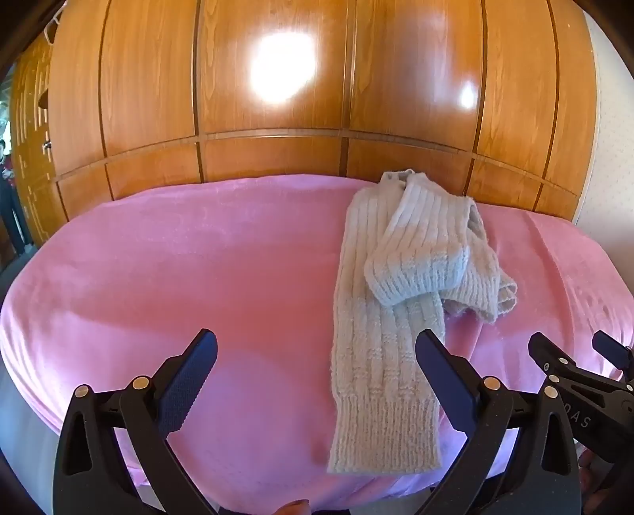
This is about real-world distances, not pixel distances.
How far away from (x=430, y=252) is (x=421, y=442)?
17.5 centimetres

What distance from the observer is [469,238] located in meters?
0.372

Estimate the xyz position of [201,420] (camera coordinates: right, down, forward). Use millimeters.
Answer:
(-106, 138, 172)

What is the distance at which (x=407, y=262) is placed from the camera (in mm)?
229

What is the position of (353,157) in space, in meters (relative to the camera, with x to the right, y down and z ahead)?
(0.100, -0.313, 0.637)

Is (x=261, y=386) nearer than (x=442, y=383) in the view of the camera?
No

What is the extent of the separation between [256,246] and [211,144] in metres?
0.451

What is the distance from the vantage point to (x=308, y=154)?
63.3 centimetres

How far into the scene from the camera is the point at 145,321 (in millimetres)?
250

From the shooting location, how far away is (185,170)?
644mm

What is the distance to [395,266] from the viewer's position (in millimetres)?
237

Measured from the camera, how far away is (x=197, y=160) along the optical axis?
0.628 m

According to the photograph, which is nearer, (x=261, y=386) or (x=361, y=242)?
(x=261, y=386)

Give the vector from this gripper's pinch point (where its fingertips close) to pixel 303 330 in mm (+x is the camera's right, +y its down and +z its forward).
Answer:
(-15, 32, 124)

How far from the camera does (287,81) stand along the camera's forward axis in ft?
1.661

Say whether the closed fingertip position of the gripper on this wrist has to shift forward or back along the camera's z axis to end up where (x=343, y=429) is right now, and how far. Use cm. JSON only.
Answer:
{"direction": "forward", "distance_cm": 3.4}

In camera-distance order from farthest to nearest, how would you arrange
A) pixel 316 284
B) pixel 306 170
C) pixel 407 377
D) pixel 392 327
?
pixel 306 170
pixel 316 284
pixel 392 327
pixel 407 377

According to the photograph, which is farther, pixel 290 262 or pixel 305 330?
pixel 290 262

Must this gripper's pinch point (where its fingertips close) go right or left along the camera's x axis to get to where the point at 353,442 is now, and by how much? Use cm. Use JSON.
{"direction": "right", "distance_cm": 2.8}

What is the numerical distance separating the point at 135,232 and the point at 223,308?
33.1 centimetres

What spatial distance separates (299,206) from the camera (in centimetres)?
49.5

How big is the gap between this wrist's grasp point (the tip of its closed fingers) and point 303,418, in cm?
10.8

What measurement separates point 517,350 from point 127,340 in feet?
1.606

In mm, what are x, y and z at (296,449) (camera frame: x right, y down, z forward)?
(-18, 149, 162)

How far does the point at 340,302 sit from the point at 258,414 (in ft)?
0.491

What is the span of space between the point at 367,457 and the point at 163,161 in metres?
0.867

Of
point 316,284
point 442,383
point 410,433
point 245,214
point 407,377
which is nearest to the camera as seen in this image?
point 442,383
